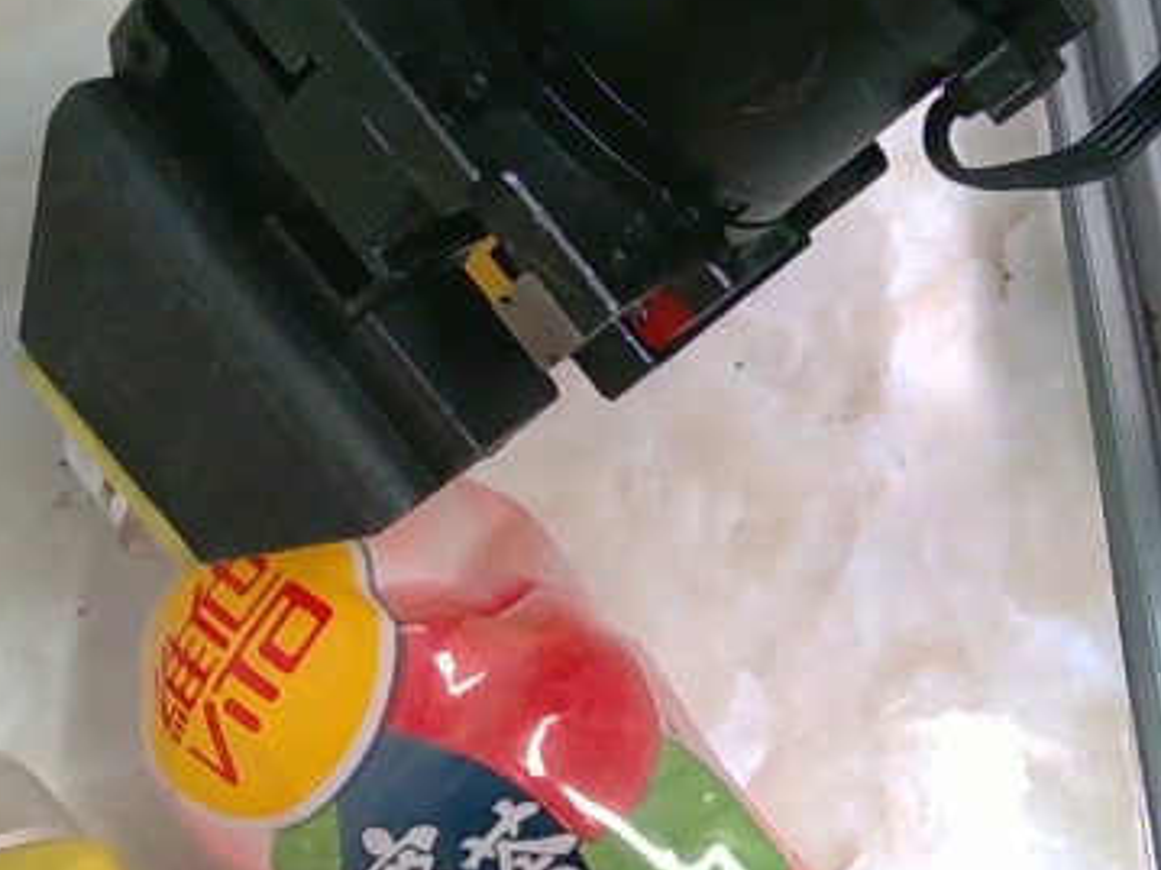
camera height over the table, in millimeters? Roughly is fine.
238
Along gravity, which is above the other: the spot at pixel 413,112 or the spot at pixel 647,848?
spot at pixel 413,112
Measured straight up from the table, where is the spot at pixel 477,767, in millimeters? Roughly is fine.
71
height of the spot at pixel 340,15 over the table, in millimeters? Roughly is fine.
141
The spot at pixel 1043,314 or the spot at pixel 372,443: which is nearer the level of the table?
spot at pixel 1043,314
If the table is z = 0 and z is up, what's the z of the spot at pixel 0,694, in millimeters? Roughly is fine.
0
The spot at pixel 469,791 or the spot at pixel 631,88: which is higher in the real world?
spot at pixel 631,88
